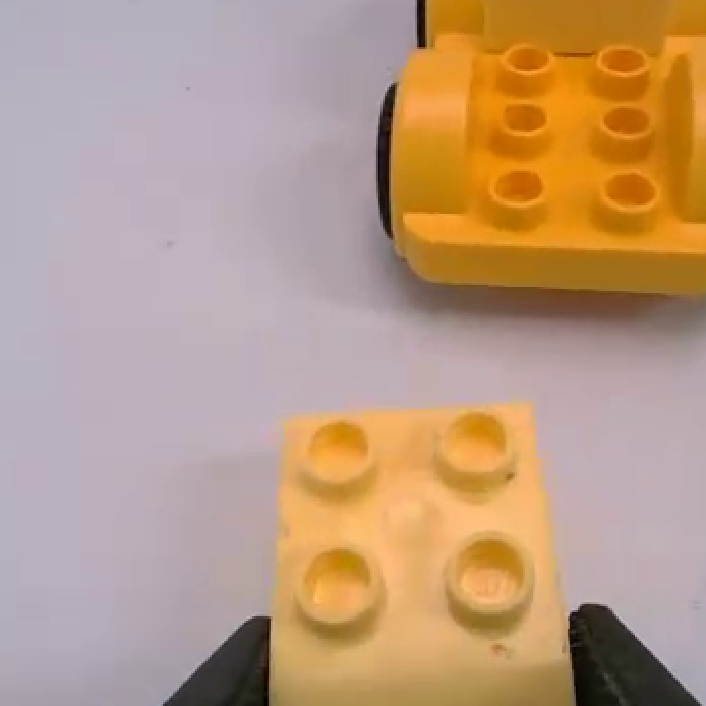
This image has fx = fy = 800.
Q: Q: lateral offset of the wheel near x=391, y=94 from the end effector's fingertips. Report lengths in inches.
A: left by 0.2 in
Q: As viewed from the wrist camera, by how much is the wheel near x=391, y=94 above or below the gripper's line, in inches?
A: up by 2.2 in
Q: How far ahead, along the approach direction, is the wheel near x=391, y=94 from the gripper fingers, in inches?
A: approximately 2.5 in
